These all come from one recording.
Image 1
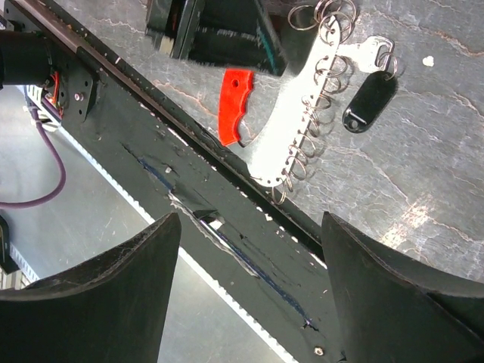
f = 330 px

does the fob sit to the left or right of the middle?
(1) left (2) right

2

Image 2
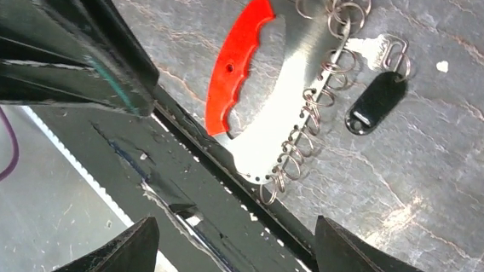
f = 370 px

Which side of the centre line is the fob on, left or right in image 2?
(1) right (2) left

1

